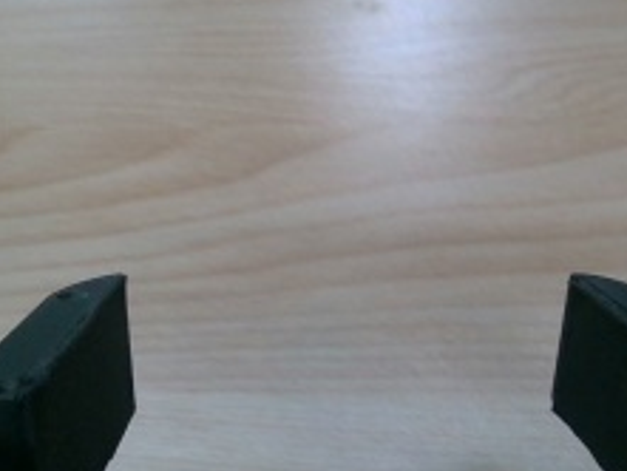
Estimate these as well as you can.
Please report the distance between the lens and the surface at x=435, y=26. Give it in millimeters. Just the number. 217
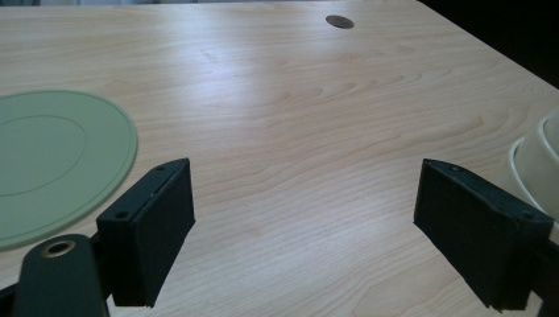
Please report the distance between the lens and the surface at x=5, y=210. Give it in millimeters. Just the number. 192
